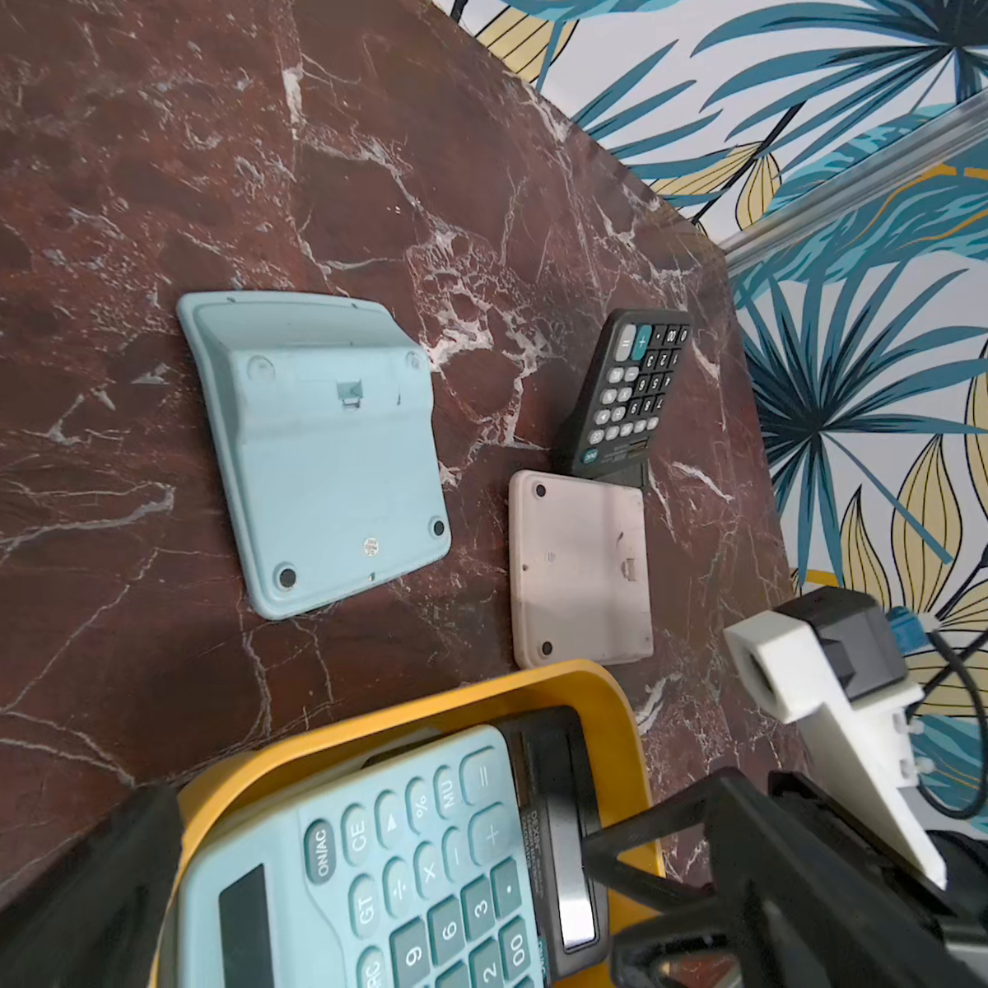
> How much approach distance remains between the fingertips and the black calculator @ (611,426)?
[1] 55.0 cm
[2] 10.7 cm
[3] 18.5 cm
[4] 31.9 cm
4
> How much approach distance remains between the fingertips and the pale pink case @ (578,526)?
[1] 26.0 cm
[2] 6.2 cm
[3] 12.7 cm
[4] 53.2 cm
1
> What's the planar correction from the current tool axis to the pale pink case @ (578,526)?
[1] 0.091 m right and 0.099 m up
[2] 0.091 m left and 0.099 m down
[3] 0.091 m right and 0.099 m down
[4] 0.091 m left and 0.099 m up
3
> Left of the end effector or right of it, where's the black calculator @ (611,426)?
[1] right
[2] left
1
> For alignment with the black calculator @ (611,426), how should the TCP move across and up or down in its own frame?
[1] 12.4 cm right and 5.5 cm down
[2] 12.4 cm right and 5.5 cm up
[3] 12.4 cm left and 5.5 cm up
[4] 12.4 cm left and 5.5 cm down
1
